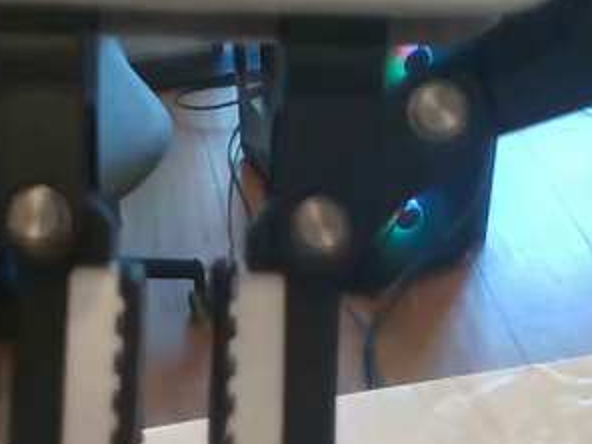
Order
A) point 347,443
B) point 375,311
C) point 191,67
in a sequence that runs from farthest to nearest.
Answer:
1. point 191,67
2. point 375,311
3. point 347,443

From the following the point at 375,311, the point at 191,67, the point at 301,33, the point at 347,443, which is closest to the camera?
the point at 301,33

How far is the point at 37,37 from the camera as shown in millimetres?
130

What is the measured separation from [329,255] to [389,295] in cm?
166.4

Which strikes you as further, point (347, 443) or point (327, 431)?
point (347, 443)

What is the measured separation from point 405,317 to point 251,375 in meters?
1.651

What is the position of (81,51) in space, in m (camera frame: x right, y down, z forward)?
(-0.023, -0.019, 0.131)

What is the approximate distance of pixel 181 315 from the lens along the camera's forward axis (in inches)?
69.16

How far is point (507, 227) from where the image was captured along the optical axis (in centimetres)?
193.2

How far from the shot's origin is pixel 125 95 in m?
1.430

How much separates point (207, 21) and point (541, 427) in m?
0.621

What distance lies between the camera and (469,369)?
66.51 inches

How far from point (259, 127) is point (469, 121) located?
187.8 centimetres

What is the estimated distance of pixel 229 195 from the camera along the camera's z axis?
6.520 feet

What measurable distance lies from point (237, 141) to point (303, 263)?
6.500ft

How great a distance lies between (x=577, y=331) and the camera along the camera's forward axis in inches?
68.77

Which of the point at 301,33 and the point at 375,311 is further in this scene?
the point at 375,311

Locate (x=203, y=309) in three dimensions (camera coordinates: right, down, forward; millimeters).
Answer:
(-135, 126, 1764)

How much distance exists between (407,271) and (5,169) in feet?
5.469

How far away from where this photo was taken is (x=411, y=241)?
5.841ft

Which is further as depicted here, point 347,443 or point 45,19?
point 347,443

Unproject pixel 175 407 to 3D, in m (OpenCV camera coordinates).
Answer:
(-0.161, 0.247, 1.616)

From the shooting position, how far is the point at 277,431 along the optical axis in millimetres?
135
